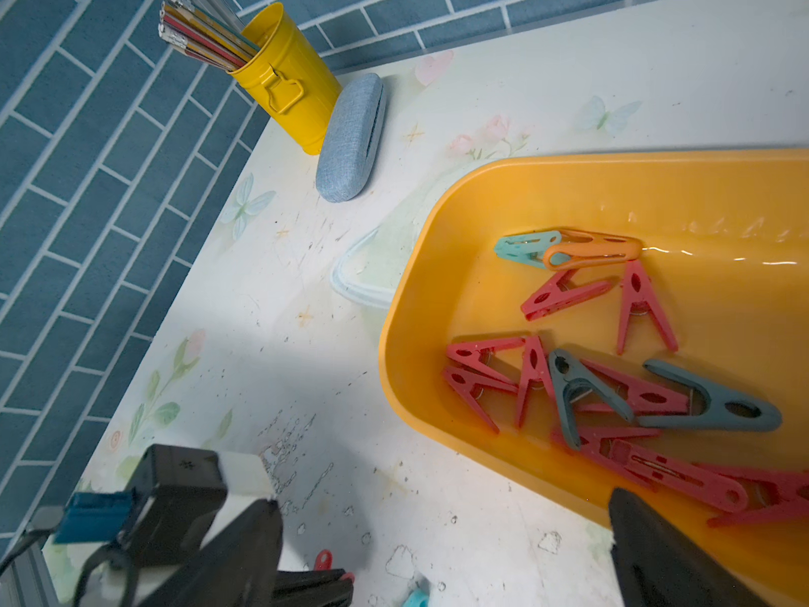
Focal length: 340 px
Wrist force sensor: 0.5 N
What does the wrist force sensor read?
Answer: The wrist force sensor reads 0.5 N.
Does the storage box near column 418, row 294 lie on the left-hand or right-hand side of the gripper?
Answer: left
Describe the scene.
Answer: A yellow-orange plastic tub holding clothespins in several colours sits on a worn white tabletop with a faded floral pattern. Behind it are a blue fabric-look case and a yellow container of pencils, next to a blue tiled wall. Parts of a dark gripper show along the bottom edge.
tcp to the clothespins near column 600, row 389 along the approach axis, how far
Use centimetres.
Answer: 9.3
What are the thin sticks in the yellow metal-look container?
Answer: Pencils
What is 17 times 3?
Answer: 17 times 3 is 51.
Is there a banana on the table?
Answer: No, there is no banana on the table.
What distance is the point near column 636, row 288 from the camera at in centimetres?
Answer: 21.5
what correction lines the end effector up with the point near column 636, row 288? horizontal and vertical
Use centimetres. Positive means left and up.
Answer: -12.5, 0.6
